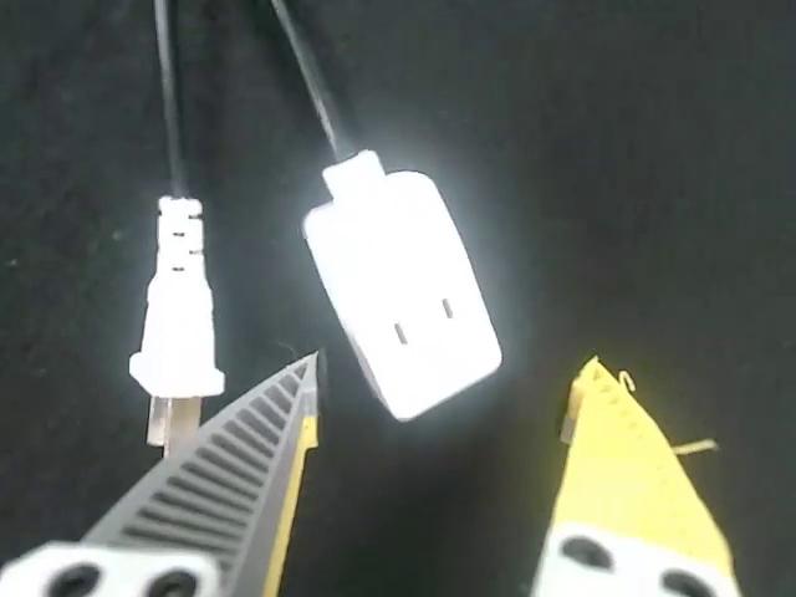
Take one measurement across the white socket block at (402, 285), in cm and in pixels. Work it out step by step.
Actual span ≈ 5.8 cm
Edges: (346, 160), (453, 396)
Span in the image = √((453 - 346)² + (396 - 160)²) = 259 px
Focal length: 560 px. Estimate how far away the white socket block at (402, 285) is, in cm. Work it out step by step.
Distance from the camera = focal length · actual span / span in the image = 560 · 5.8 / 259 = 12.5 cm
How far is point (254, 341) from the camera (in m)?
0.13
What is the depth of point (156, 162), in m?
0.12
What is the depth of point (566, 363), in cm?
15.7
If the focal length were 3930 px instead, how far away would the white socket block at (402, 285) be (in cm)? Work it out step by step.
Distance from the camera = focal length · actual span / span in the image = 3930 · 5.8 / 259 = 88.0 cm
